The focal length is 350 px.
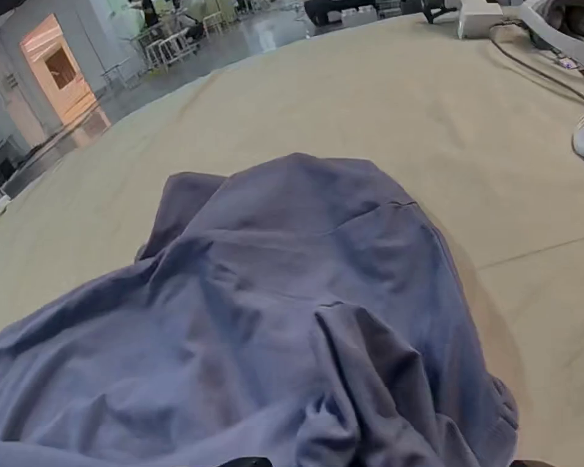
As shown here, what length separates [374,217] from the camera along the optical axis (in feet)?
0.807

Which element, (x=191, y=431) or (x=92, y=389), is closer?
(x=191, y=431)

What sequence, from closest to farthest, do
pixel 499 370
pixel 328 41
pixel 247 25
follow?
pixel 499 370 → pixel 328 41 → pixel 247 25

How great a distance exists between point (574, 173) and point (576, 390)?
0.568 feet

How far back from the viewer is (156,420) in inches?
8.17

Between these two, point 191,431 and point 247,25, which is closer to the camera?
point 191,431

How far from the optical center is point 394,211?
24.1 centimetres

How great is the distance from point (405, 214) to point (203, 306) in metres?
0.163

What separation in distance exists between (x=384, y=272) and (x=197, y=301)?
143mm

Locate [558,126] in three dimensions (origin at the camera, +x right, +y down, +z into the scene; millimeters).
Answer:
(230, -114, 246)

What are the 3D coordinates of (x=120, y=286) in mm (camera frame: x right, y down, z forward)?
(-166, 42, 311)

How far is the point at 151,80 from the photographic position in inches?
191.61

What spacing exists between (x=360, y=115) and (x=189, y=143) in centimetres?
23.9

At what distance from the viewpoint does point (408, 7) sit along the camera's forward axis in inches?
79.54

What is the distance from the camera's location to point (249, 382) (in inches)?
8.02

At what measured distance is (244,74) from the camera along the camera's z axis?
0.668m

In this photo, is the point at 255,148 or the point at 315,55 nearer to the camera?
the point at 255,148

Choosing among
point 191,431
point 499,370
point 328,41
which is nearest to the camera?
point 499,370

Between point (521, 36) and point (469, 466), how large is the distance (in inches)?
24.90

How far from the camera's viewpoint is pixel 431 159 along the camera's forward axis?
0.849 ft

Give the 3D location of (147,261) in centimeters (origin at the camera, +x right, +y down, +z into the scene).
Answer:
(-13.5, 2.0, 31.1)

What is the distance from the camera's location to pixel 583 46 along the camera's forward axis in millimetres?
285

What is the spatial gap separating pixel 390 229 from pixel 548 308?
120 millimetres
